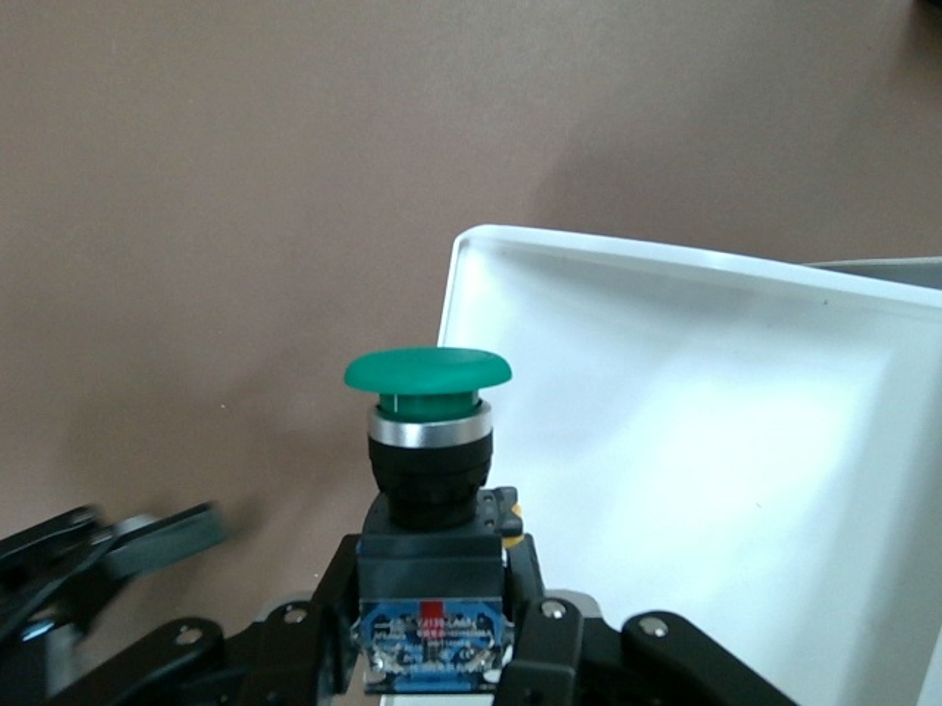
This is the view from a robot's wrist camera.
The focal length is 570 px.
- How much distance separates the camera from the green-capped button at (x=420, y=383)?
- ~4.9 inches
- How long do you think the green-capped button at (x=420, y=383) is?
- ~1.3 inches
